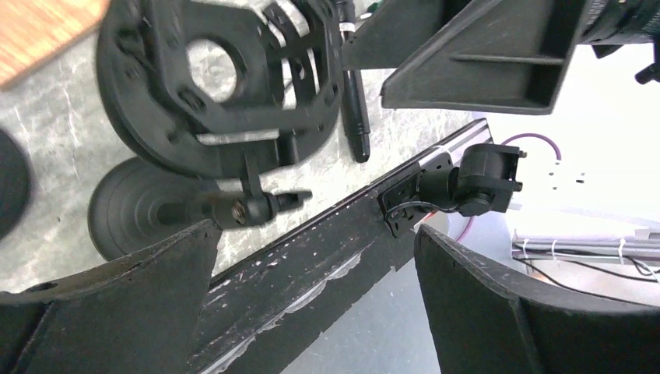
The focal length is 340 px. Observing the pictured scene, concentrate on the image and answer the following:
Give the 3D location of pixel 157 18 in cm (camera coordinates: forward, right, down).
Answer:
(10.9, -5.6, -5.6)

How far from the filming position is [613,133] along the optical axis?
0.565 metres

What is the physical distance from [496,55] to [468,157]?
31.5cm

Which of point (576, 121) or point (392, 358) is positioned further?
point (576, 121)

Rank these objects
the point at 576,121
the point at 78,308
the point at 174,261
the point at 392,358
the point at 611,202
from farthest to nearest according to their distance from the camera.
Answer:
the point at 576,121, the point at 392,358, the point at 611,202, the point at 174,261, the point at 78,308

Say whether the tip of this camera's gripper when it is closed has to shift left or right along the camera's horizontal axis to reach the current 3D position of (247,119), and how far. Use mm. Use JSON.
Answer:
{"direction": "left", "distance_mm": 26}

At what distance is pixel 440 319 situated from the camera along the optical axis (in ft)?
0.369

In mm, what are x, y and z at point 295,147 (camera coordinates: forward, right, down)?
(159, -16, -20)

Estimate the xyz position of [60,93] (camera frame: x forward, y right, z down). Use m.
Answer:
(0.261, -0.211, -0.075)

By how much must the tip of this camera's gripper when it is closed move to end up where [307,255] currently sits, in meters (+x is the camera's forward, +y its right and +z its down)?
(0.243, -0.019, 0.059)

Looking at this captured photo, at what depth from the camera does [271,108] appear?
0.143 m

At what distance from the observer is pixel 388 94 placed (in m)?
0.155

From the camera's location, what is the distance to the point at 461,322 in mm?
96

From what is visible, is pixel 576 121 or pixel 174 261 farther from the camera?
pixel 576 121

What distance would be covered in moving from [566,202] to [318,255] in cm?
29.4

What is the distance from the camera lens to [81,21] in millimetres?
263

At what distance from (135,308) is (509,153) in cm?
44.7

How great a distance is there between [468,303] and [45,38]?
328 mm

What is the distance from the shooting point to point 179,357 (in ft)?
0.368

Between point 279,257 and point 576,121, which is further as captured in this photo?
point 576,121

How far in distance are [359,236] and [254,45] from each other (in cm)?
31.0

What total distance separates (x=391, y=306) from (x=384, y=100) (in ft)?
1.242

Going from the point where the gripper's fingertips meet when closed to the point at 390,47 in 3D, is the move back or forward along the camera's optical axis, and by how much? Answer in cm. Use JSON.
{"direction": "forward", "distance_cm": 8.8}

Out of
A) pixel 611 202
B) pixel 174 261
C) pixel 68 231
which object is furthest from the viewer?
pixel 611 202

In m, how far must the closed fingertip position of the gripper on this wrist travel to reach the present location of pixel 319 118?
0.053

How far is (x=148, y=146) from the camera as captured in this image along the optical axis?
0.116 meters

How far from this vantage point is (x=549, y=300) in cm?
6.6
